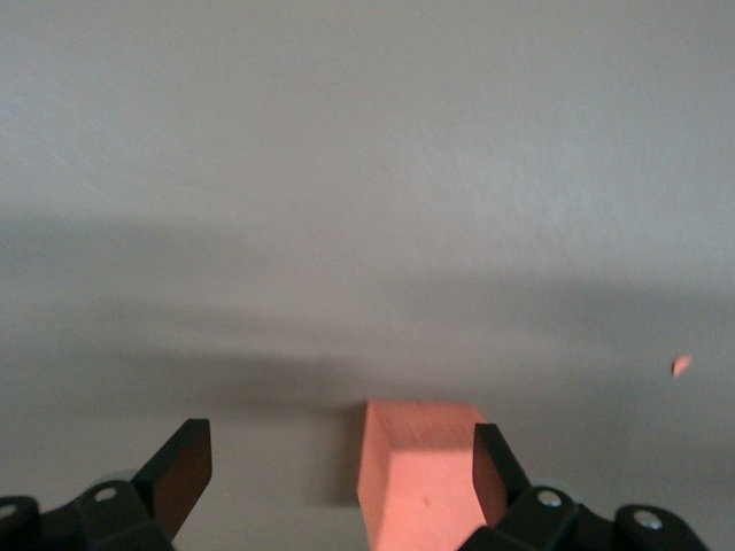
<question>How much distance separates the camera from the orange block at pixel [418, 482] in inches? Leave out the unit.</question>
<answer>7.9</answer>
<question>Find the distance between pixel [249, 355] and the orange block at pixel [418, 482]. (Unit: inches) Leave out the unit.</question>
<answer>4.2</answer>
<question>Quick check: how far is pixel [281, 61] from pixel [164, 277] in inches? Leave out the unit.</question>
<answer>4.9</answer>
